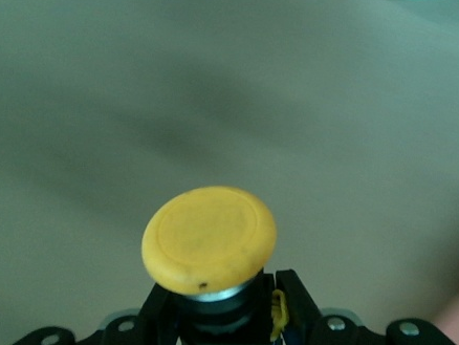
1. How far back from the lens is the orange cap? Round it. Answer in a sentence.
The estimated depth of the orange cap from the camera is 13cm.
2. How about the orange cap, does it exceed 8.7cm across? Answer yes or no.
No.
